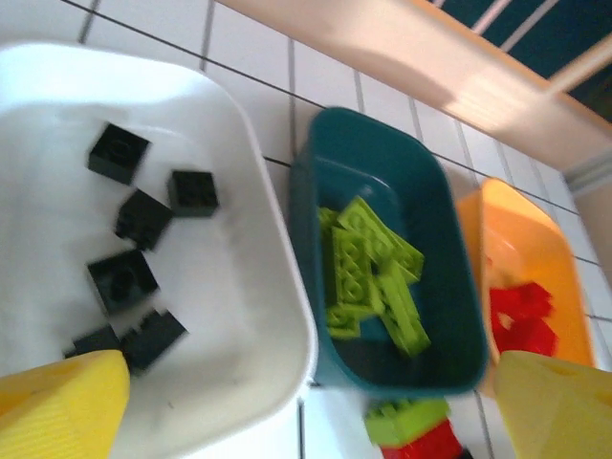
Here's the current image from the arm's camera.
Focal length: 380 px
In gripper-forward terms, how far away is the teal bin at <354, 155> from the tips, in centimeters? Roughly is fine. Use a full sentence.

The approach depth from the fingertips to the teal bin at <354, 155> is about 32 centimeters.

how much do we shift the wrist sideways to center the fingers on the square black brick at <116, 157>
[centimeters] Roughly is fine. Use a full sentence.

To be in line with the square black brick at <116, 157>, the fingertips should slide 13 centimeters to the left.

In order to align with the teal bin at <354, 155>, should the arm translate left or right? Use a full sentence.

Aligning the TCP with the teal bin at <354, 155> requires a shift to the right.

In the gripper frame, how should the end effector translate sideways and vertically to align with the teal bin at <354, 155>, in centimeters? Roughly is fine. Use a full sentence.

To center the teal bin at <354, 155> on the tool axis, the gripper moves 5 centimeters to the right and 3 centimeters down.

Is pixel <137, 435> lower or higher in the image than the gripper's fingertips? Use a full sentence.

Pixel <137, 435> is lower in the image.

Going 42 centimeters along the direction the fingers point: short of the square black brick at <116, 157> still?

nope

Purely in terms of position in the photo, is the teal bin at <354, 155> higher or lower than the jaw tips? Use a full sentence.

The teal bin at <354, 155> is higher in the photo.

